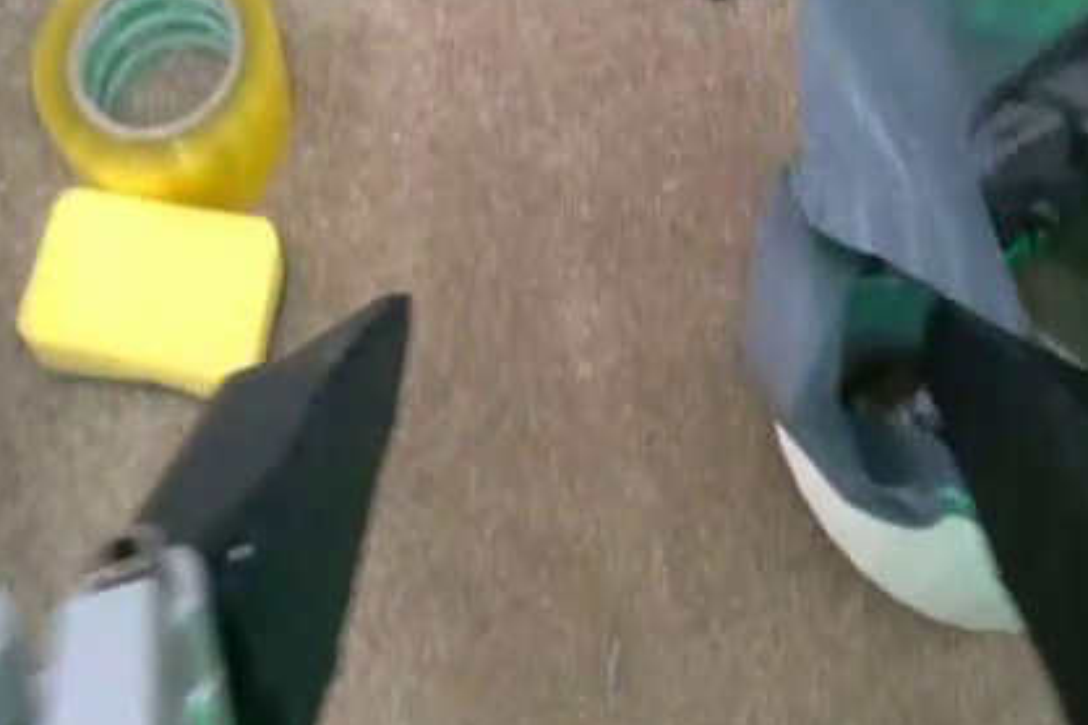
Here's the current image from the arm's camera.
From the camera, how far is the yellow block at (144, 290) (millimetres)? about 410 millimetres
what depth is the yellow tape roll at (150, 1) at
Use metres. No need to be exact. about 0.46 metres
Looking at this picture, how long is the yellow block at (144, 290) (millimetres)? about 114 millimetres
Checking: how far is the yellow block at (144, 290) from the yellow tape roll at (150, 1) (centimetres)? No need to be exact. about 13 centimetres
